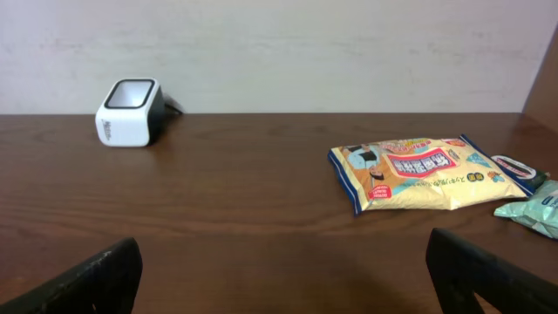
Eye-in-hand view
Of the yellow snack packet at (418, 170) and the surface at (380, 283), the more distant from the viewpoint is the yellow snack packet at (418, 170).
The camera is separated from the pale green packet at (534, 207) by 31.9 centimetres.
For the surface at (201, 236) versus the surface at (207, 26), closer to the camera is the surface at (201, 236).
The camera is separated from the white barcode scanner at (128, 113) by 45.6 centimetres.
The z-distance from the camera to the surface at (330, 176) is 41.5 centimetres.
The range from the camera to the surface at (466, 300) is 8.1 centimetres.
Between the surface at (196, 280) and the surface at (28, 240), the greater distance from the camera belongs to the surface at (28, 240).
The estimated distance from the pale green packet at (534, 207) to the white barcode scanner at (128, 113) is 56.5 centimetres.
